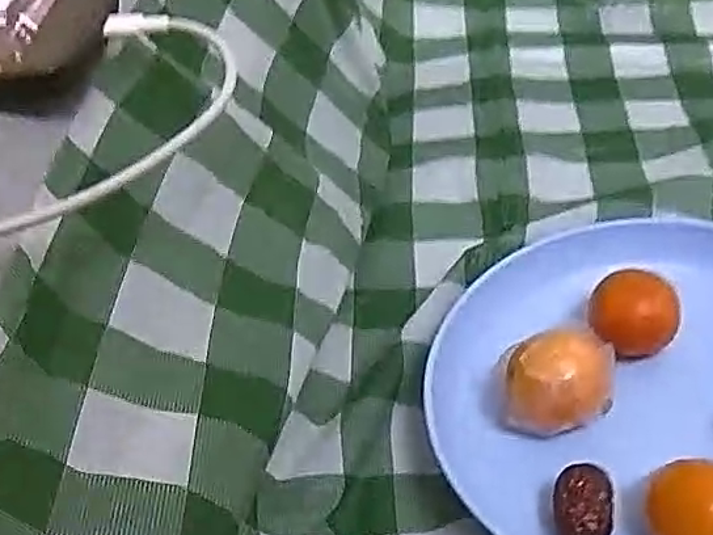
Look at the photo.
Plotting raw top-origin pixel (x, y) centers on a standard y-up chart, which point sits nearer the chart's bottom, the bare orange at <636, 314> or the dark date at <583, 506>?
A) the bare orange B) the dark date
Answer: A
To blur out the dark date at <583, 506> for privacy, which half of the image can stay sharp, left or right?
A) left B) right
Answer: A
If I flick the bare orange at <636, 314> sideways toward whichever left-or-right border of the image is closest, does it go left or right?
A) left B) right
Answer: B
